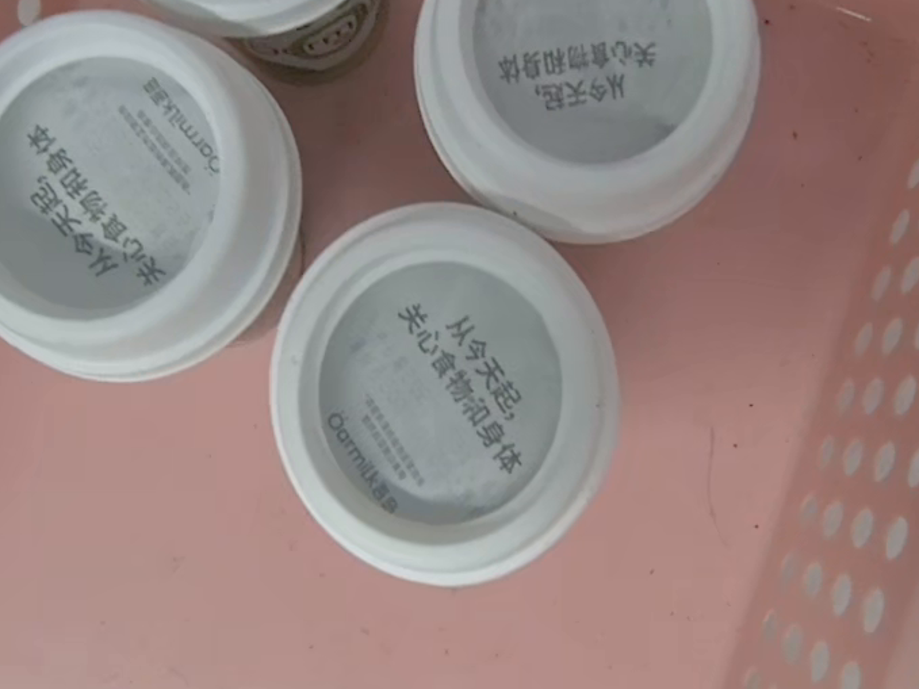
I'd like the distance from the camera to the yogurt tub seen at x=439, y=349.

That's 18.6 cm.

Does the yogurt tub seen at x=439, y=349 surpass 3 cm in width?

Yes

